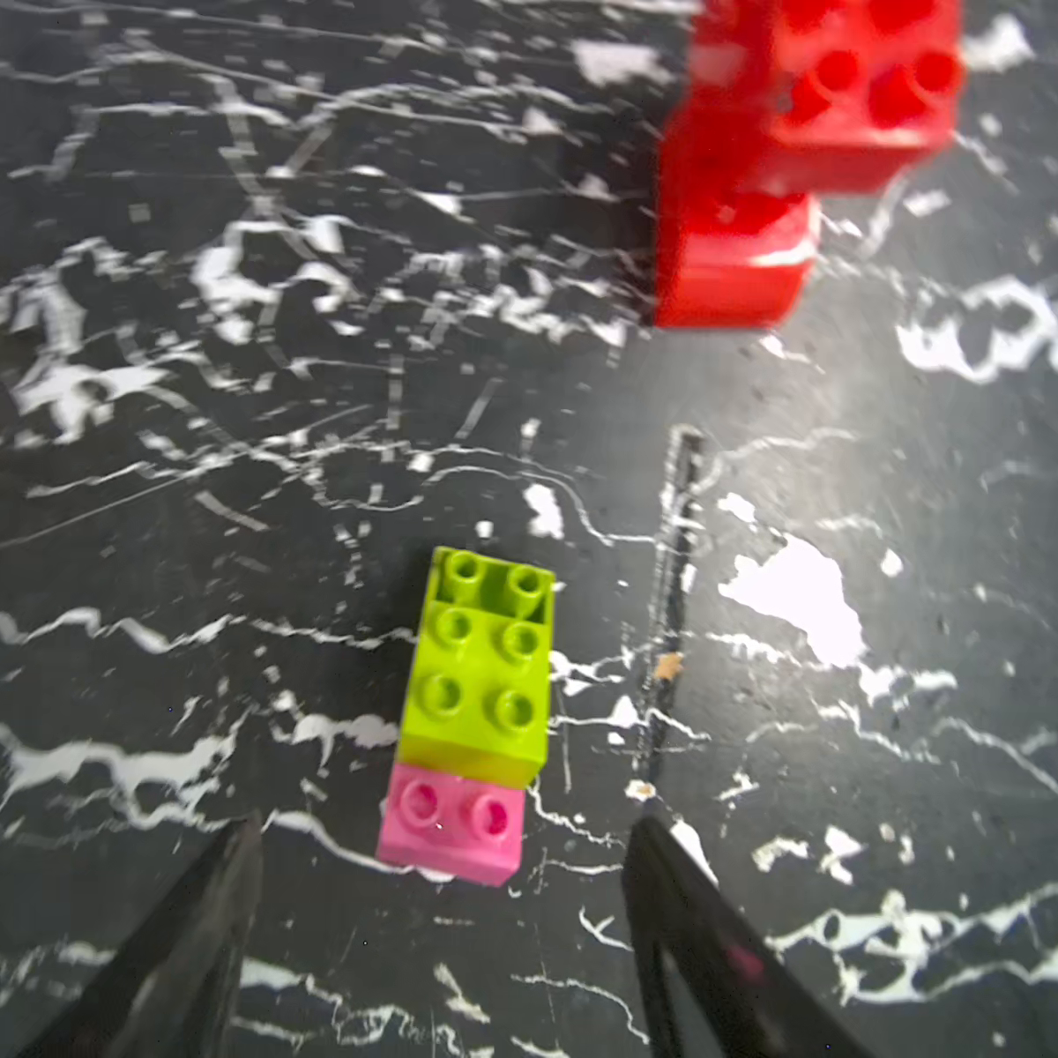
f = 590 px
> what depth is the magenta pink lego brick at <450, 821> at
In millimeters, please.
132 mm
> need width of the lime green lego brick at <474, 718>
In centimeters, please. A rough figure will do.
3 cm
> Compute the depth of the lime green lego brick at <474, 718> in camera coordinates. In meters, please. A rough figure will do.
0.13 m
